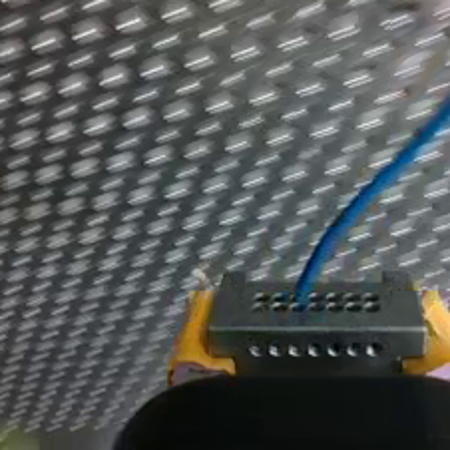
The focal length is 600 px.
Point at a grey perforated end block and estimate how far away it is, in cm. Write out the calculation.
Location: (347, 333)
Edge pixels: (210, 323), (423, 323)
Span in pixels = 423 − 210 = 213 px
Actual span ≈ 4.0 cm
Depth = focal length × actual span ÷ span in pixels = 600 × 4.0 ÷ 213 = 11.3 cm
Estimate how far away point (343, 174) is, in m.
0.267
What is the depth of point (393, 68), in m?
0.232
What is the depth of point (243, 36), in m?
0.232
